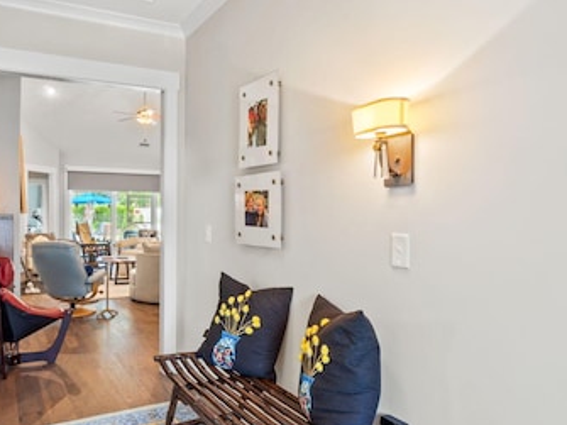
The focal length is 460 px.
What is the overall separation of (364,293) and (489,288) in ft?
1.73

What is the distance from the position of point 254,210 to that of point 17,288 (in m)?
4.09

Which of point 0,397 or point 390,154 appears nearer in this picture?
point 390,154

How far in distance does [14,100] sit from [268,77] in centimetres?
377

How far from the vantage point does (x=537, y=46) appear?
1.37 meters

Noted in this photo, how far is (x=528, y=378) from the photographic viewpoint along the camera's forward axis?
1.38 metres

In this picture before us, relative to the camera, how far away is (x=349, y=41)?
201 centimetres

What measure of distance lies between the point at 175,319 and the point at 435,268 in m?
2.40

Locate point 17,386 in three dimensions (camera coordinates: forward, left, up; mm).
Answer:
(3048, 1915, -1256)

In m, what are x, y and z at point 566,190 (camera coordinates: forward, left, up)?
(1.31, -0.72, 0.06)

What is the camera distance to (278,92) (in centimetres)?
243

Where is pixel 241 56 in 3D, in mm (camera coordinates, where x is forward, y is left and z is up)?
(2810, 277, 959)

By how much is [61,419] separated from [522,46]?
292 centimetres

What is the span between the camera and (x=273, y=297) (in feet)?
7.56

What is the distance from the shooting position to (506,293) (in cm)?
144

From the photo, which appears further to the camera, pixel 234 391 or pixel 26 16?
pixel 26 16

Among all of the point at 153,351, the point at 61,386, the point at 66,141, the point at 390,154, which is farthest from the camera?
the point at 66,141

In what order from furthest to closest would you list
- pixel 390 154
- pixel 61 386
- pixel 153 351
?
pixel 153 351 → pixel 61 386 → pixel 390 154

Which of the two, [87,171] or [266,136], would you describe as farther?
[87,171]

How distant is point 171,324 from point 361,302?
203cm

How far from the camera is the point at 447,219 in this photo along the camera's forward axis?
160 cm

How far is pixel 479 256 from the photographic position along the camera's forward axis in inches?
59.4

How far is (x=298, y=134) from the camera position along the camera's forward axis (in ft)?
7.53
